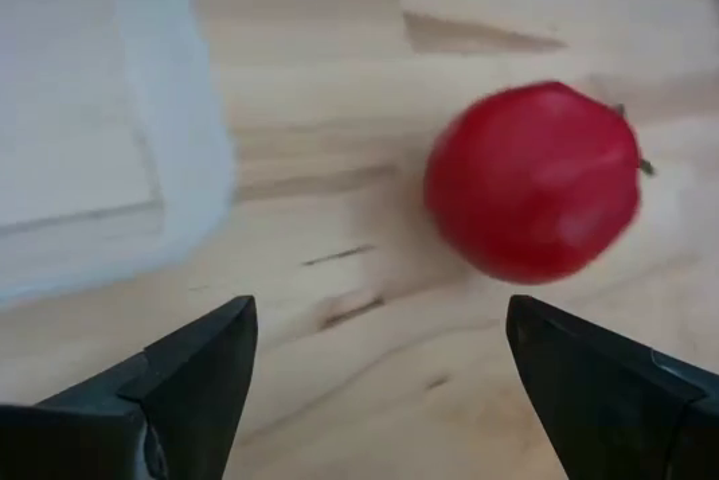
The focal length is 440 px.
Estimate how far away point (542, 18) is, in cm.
23.0
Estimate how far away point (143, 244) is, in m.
0.132
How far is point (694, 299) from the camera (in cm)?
24.0
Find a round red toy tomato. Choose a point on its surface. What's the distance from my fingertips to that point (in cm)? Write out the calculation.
Where the fingertips would meet: at (383, 319), depth ≈ 11.0 cm
Round red toy tomato: at (534, 171), depth ≈ 12.8 cm
Forward = object depth - fingertip depth = 12.8 - 11.0 = 1.8 cm
Right of the fingertips ≈ 4.6 cm
Down from the fingertips ≈ -4.0 cm
Total distance = √(forward² + right² + down²) = √(1.8² + 4.6² + (-4.0)²) = 6.4 cm
